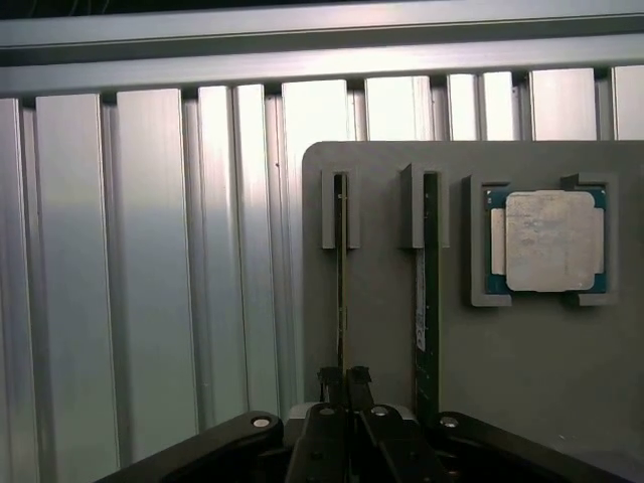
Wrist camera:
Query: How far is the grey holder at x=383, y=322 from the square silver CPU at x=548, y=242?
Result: roughly 7.8 centimetres
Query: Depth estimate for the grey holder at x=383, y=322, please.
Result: roughly 18.0 centimetres
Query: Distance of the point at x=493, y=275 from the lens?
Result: roughly 16.9 centimetres
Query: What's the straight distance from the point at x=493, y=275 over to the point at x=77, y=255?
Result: roughly 19.4 centimetres
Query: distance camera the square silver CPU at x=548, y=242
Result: roughly 16.6 centimetres
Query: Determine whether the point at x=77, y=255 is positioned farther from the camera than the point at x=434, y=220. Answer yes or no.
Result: yes
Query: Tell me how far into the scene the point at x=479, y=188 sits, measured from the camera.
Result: roughly 17.1 centimetres
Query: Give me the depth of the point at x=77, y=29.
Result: roughly 18.9 centimetres
